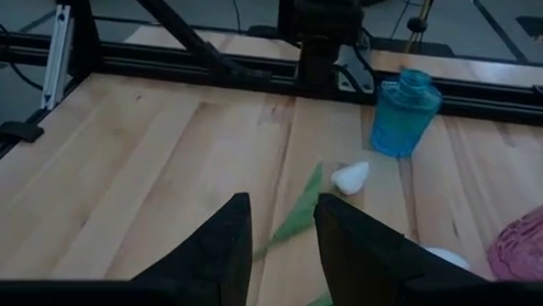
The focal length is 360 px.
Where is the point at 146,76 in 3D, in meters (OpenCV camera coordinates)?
(-0.199, -0.121, 0.555)

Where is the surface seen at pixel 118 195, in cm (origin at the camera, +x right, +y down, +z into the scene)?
(-16.8, 4.6, 38.2)

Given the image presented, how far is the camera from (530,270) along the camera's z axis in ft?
1.01

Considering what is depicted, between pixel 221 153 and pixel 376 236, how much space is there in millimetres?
371

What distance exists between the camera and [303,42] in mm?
496

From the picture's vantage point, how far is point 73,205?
1.208 ft

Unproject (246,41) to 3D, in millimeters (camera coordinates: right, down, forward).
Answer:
(-47, -209, 664)

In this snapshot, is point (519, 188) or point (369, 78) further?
point (369, 78)

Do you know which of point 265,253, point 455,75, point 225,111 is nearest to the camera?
point 265,253

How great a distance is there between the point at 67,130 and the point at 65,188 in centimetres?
10.8

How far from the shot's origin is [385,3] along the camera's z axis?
10.287 ft

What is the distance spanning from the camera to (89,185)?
38.9 cm

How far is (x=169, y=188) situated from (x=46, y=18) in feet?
9.69

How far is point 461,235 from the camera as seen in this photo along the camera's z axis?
1.209 ft

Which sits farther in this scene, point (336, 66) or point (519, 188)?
point (336, 66)

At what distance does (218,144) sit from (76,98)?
9.42 inches

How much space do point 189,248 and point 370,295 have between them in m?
0.04

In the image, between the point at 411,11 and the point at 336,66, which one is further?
the point at 411,11

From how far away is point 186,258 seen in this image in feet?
0.21

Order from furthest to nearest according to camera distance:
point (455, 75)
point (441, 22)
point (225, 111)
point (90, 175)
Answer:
point (441, 22) > point (455, 75) > point (225, 111) > point (90, 175)

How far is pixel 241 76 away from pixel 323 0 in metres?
0.16

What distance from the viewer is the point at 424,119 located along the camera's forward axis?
1.350 feet

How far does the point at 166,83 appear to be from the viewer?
0.55 m
